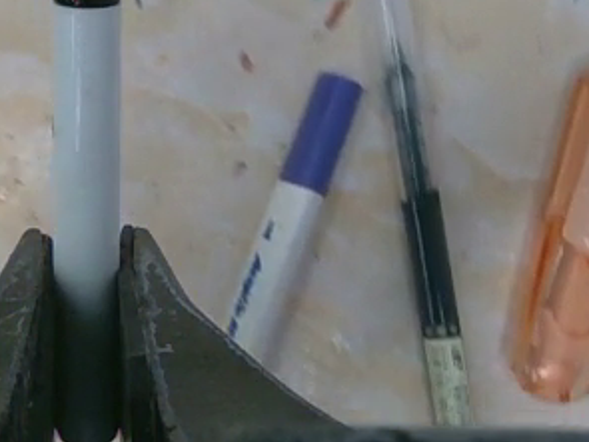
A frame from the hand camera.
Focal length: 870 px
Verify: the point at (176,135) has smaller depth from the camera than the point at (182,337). No.
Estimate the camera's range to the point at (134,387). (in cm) 8.6 centimeters.
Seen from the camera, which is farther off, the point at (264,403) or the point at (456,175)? The point at (456,175).
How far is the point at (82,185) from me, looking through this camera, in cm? 11.3 centimeters.
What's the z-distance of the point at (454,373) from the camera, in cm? 23.1 centimeters.
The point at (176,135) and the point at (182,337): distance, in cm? 13.7 centimeters.
